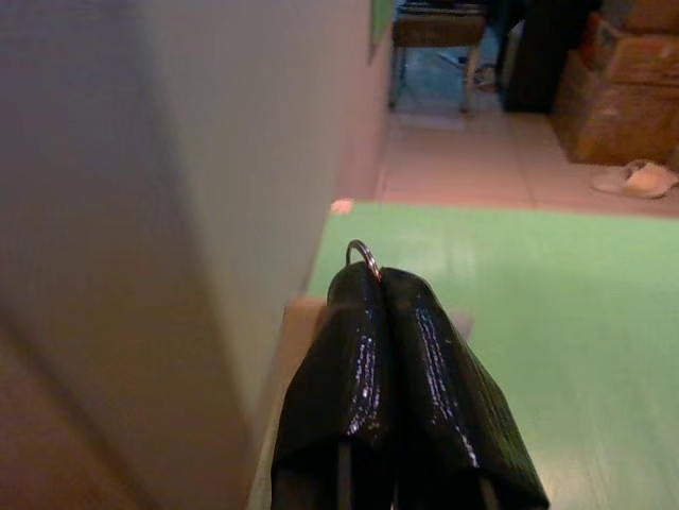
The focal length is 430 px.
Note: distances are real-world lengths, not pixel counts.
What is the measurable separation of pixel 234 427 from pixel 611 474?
0.260 m

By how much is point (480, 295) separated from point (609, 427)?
0.506ft

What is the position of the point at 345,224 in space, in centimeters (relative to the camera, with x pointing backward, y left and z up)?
(-52.4, -0.4, 3.7)

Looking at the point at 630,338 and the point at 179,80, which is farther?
the point at 630,338

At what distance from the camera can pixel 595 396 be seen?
34.3 centimetres

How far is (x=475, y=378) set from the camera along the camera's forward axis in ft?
0.206

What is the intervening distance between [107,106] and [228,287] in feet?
0.387

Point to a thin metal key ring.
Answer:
[365, 253]

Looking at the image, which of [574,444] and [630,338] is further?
[630,338]

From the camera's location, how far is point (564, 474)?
0.297 m

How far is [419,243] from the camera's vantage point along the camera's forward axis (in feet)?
1.632

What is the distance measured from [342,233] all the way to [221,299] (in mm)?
294

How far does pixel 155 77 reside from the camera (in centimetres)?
15.1

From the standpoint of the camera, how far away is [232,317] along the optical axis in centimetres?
24.8

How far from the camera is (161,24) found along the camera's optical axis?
15.0 cm

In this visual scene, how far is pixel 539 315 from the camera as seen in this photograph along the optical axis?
1.349ft

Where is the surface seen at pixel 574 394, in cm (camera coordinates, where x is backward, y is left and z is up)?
(-34.4, -18.6, -11.2)
